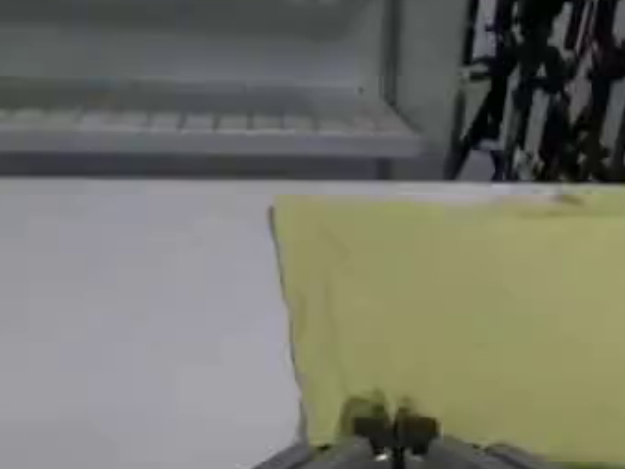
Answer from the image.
The spot at 588,199 is how far from the camera?
(1) 0.61 m (2) 0.95 m
=> (1)
How far would I have to move to get from the spot at 340,228 to the spot at 203,195 in a straight line?
(1) 0.04 m (2) 0.14 m (3) 0.08 m (4) 0.03 m
=> (2)
Which one is less deep in the scene, the spot at 494,191 or the spot at 457,295?
(1) the spot at 494,191 (2) the spot at 457,295
=> (2)
Quick one: depth of the spot at 340,228?
(1) 0.32 m (2) 0.50 m
=> (2)
How far is the spot at 588,199 away from the spot at 536,280?
(1) 0.50 m (2) 0.10 m (3) 0.05 m (4) 0.23 m
=> (4)
What's the z-distance of the spot at 203,195 from the camera?
(1) 0.39 m (2) 0.57 m
=> (2)
How distant is the spot at 457,295 from the spot at 494,191?
(1) 0.13 m (2) 0.25 m
=> (2)
What's the camera depth reading for the spot at 536,280?
(1) 0.24 m (2) 0.13 m (3) 0.43 m
=> (3)
